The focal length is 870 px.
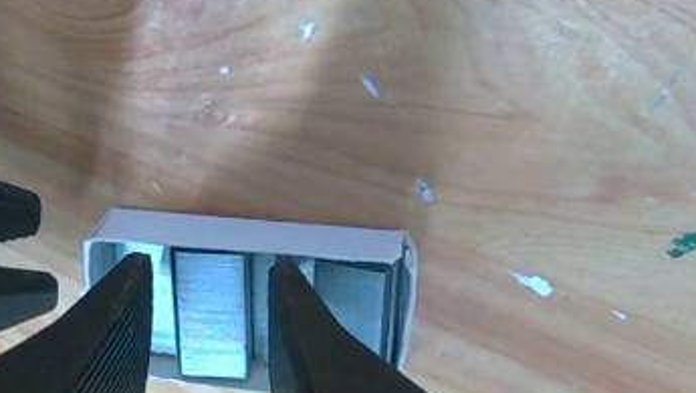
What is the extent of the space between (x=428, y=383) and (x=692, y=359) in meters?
0.047

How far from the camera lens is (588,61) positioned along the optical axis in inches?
5.56

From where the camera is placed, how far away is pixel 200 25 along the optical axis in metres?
0.145

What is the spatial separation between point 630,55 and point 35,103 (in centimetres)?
10.2

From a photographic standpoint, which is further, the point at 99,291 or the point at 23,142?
the point at 23,142

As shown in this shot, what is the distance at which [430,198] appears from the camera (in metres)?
0.155

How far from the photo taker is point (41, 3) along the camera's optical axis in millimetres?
145

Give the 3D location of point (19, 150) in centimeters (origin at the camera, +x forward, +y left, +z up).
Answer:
(15.9, 6.3, 0.9)

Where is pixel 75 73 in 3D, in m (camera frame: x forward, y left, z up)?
(0.150, 0.049, 0.022)

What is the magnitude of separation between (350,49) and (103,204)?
0.185 feet

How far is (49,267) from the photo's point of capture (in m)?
0.169

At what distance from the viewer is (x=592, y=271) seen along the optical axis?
0.517 feet

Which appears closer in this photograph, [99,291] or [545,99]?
[99,291]

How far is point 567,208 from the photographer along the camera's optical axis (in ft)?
0.502

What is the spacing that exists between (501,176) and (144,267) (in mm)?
62

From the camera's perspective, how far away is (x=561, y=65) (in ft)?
0.466

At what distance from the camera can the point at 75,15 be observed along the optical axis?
0.478 ft

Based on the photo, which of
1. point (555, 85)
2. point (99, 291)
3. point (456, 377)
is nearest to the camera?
point (99, 291)

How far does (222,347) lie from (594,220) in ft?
0.225

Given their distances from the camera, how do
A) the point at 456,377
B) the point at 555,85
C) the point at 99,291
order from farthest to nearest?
the point at 456,377, the point at 555,85, the point at 99,291

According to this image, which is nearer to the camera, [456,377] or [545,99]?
[545,99]

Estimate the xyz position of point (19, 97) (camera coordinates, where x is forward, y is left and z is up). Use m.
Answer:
(0.154, 0.061, 0.018)

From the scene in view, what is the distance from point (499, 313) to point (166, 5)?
81 millimetres
